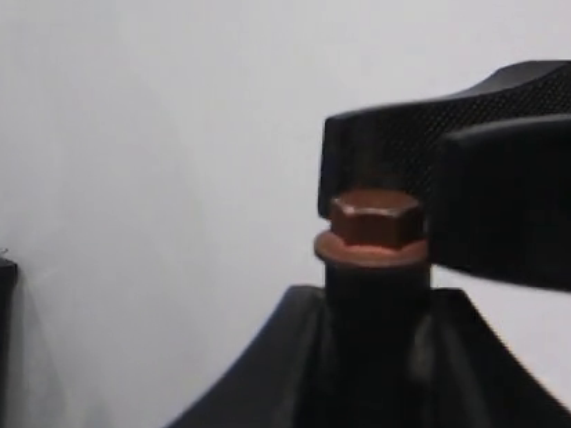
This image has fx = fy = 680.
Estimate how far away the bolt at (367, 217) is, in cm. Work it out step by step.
Actual size ≈ 1.5 cm
Endpoints: (331, 215), (423, 222)
Size in pixels = √((423 − 331)² + (222 − 215)²) = 92 px
Depth = focal length × actual size ÷ size in pixels = 680 × 1.5 ÷ 92 = 11.1 cm
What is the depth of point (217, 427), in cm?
7.5
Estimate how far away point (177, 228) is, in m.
0.872
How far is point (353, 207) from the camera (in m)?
0.106
